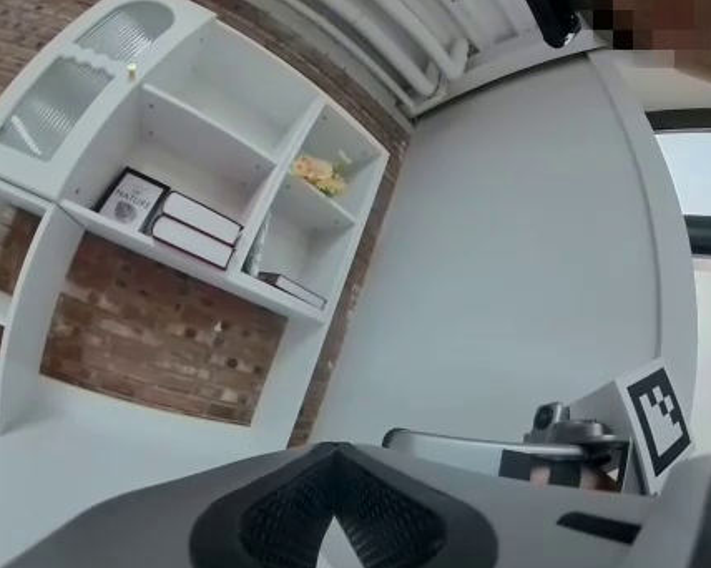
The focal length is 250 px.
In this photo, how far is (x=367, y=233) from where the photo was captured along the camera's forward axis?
1224 mm

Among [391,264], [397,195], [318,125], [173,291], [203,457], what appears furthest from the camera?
[397,195]

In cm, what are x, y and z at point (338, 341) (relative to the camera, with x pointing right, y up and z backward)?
(-7.6, -25.5, -109.1)

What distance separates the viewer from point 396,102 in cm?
140.7

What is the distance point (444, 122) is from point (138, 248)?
1.584m

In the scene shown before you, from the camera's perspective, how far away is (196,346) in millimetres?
718

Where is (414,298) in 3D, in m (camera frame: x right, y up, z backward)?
(0.227, -0.052, -0.960)

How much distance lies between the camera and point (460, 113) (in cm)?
126.6

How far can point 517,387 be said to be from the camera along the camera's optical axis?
589 millimetres

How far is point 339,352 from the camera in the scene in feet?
3.571

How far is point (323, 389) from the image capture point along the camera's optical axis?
1.032 metres

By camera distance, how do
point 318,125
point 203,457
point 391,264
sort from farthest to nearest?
point 391,264
point 318,125
point 203,457

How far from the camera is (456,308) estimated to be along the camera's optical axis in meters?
0.827

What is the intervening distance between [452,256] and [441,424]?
1.939 ft

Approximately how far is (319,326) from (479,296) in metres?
0.522

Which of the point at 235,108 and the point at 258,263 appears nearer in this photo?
the point at 258,263

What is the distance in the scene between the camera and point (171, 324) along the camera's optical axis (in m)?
0.671

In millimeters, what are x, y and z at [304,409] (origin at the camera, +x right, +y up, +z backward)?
(-213, -535, -971)

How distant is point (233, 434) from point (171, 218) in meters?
0.700

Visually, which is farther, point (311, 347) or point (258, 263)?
point (311, 347)

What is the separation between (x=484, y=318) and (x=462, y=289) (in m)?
0.131

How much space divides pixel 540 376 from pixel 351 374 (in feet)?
2.236
